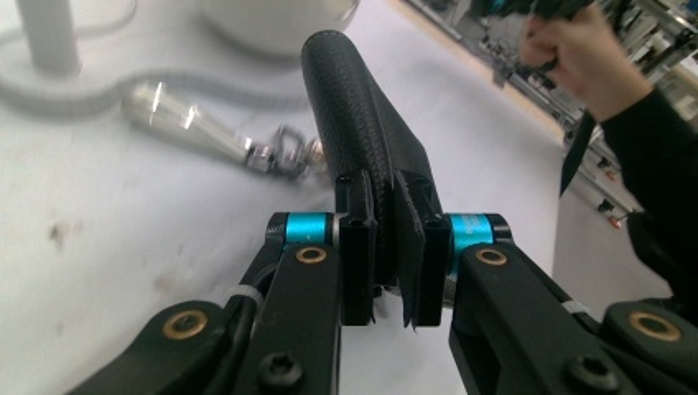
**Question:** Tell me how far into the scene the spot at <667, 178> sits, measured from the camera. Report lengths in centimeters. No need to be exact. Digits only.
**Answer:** 38

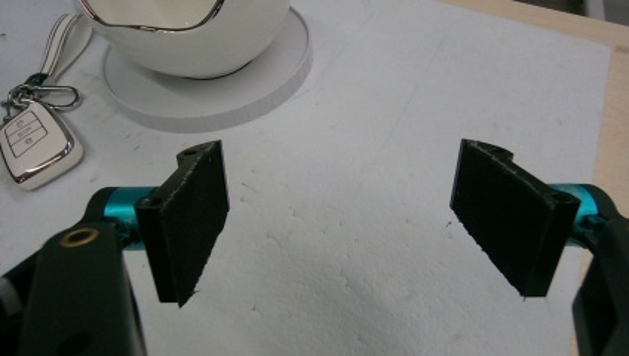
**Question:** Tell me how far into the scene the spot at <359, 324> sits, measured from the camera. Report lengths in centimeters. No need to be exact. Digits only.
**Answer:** 15

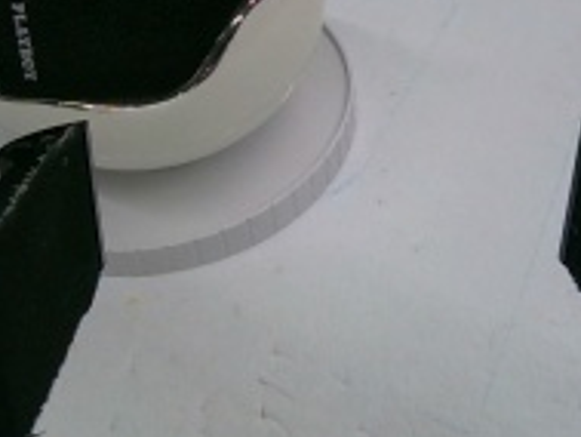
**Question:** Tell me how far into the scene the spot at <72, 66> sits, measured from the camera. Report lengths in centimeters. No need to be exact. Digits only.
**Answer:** 22

